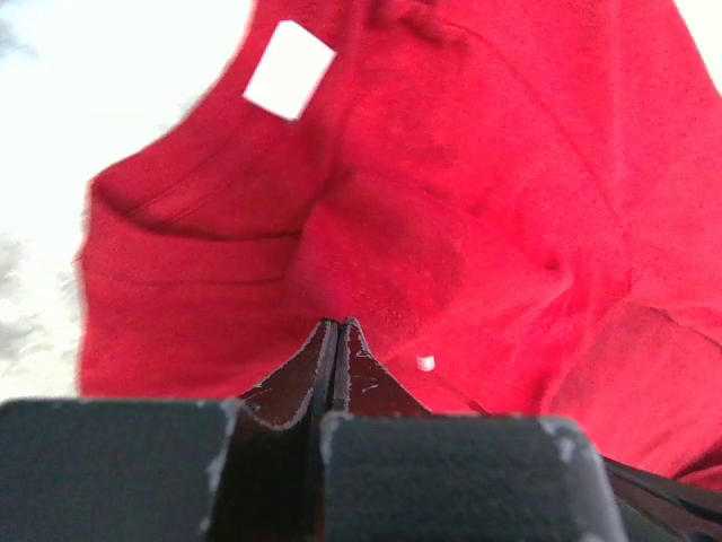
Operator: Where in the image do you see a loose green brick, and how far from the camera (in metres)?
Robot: I don't see any loose green brick in this image.
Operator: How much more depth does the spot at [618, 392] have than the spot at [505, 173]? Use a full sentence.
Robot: Along the optical axis, the spot at [618, 392] is offset behind the spot at [505, 173] by 0.134 m.
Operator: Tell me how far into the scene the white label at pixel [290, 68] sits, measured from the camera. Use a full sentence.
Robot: The distance from the camera to the white label at pixel [290, 68] is 0.145 m.
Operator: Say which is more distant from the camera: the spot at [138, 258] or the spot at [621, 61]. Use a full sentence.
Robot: From the camera's viewpoint, the farther of the spot at [138, 258] and the spot at [621, 61] is the spot at [621, 61].
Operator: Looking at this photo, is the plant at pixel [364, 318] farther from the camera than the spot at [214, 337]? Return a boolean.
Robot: I don't see any plant in this image.
